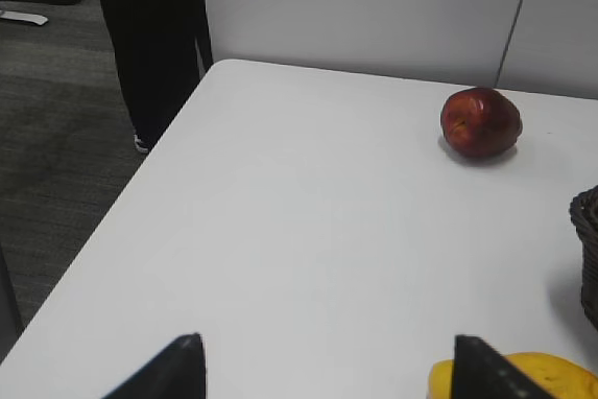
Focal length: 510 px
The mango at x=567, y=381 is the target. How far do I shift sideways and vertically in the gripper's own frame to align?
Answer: right by 161 mm, then down by 139 mm
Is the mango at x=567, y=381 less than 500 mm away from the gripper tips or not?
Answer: yes
